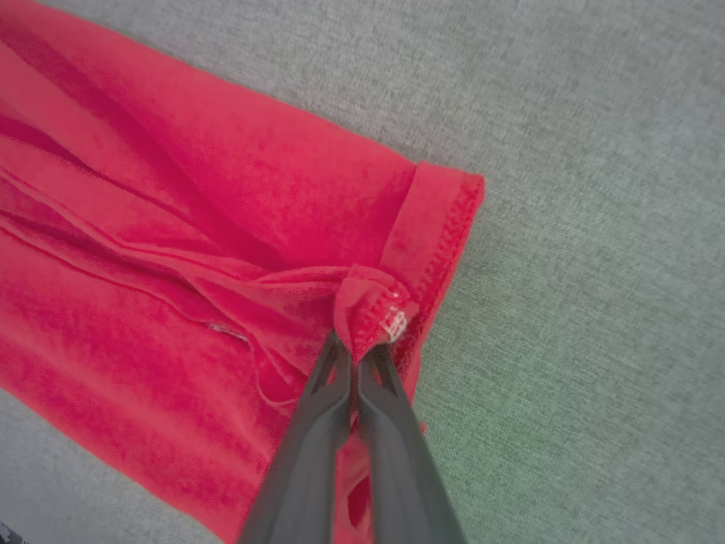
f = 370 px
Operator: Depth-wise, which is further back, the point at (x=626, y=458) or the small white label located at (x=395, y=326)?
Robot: point at (x=626, y=458)
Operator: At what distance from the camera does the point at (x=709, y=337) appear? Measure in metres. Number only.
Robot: 0.11
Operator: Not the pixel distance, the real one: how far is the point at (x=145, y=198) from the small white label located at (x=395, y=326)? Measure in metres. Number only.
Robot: 0.09
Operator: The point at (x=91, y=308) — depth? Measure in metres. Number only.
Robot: 0.12
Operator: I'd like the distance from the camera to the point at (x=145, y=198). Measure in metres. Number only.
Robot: 0.11
